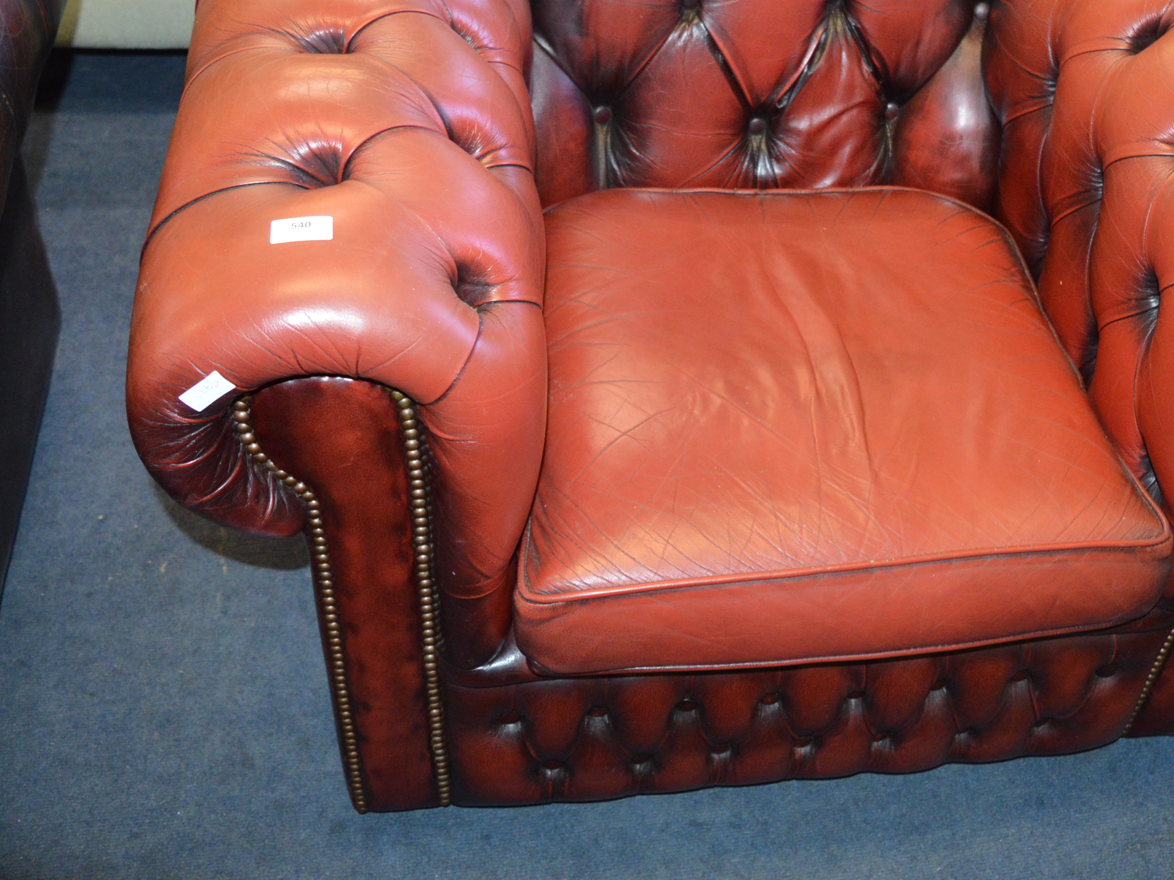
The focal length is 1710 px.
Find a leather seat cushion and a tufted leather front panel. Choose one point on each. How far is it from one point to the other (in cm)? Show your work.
Leather seat cushion: pixel (812, 442), depth ≈ 132.3 cm
Tufted leather front panel: pixel (792, 722), depth ≈ 138.7 cm
Gap in the image plane ≈ 23.3 cm
Depth gap = 138.7 − 132.3 = 6.4 cm
Distance = √(gap in the image plane² + depth gap²) = √(23.3² + 6.4²) = 24.2 cm
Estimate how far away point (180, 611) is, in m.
1.610
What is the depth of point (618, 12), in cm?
150.1
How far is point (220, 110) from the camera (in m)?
1.198
